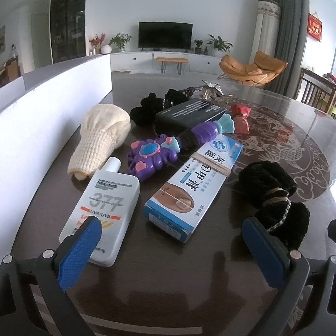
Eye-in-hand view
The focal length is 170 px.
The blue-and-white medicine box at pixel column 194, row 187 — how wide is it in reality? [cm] 4.5 cm
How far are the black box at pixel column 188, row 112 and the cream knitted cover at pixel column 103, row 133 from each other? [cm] 13.2 cm
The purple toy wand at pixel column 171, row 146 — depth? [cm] 20.2 cm
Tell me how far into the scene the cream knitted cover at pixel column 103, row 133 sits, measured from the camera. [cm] 20.0 cm
